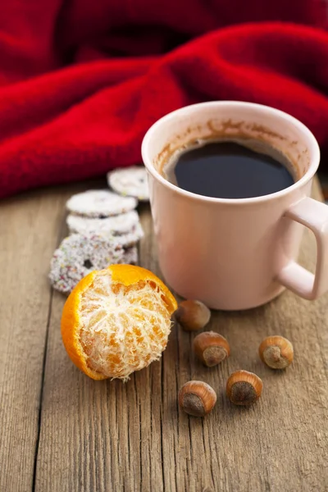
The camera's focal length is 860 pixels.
### If I drew a straight line from the black coffee at (230, 170) to the hazelnut shell at (211, 348), how long would it be?
9.7 cm.

### Tell me how wide the hazelnut shell at (211, 348) is.
1.8 cm.

### How long would the white mug rim at (246, 106) be if I held it up to a ruler?
8.6 cm.

### How long is the black coffee at (230, 170), as best you can tell?
6.6 cm.

### How wide does the hazelnut at (197, 398) measure?
1.7 cm.

### Let me check the distance from the hazelnut at (197, 398) to the white mug rim at (246, 106).
15.6 cm.

